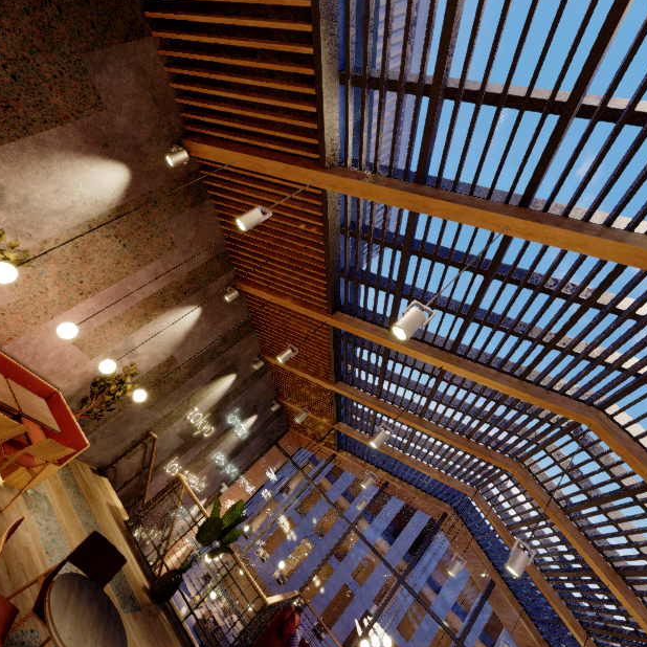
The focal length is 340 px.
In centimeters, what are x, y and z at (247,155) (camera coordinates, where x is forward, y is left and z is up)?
(414, 94, 208)

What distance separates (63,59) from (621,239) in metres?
5.50

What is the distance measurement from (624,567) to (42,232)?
9.94 m

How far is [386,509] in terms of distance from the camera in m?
26.3

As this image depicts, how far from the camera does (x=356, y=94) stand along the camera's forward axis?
360 centimetres

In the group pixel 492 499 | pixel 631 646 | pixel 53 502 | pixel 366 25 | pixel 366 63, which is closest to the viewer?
pixel 366 25

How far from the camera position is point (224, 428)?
9.62m

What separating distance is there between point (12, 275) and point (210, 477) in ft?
30.5

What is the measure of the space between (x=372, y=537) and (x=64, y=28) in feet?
97.5

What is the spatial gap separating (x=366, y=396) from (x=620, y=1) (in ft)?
22.8

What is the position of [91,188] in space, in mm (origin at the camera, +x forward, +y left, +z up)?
(4061, 2812, 1632)

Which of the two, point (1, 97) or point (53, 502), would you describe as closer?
point (1, 97)

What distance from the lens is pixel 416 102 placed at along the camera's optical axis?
302 centimetres

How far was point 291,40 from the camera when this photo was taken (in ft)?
10.6

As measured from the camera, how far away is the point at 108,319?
517 cm

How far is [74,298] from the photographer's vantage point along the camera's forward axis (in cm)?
464

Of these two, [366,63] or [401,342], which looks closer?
[366,63]

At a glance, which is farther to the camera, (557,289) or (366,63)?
(557,289)

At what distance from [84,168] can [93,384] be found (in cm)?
343

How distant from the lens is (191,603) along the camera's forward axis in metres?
21.3

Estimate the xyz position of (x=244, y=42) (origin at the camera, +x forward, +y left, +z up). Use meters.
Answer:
(3.26, 0.77, 2.75)

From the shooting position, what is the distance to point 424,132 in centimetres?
318

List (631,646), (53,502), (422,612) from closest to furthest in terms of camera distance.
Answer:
(53,502)
(631,646)
(422,612)
